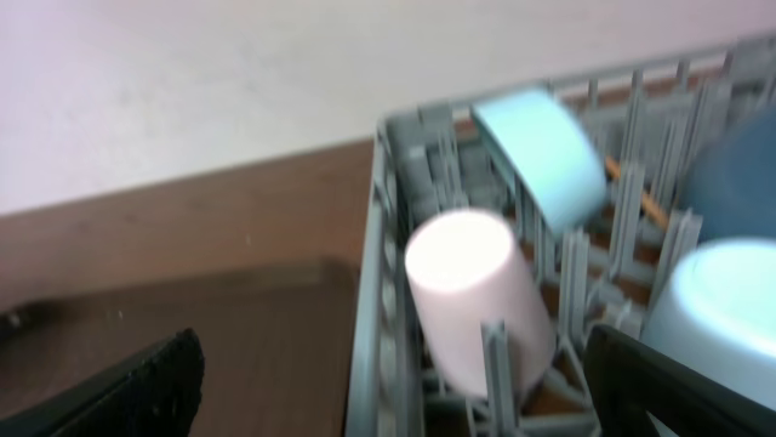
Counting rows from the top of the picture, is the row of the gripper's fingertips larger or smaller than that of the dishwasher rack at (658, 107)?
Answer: Larger
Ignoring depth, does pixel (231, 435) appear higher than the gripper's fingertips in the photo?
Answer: No
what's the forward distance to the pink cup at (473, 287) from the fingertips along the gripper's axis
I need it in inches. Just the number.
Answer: 3
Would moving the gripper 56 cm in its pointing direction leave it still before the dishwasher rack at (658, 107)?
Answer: No
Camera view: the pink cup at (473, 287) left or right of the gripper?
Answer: right
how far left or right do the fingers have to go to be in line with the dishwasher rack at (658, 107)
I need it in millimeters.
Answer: right 256
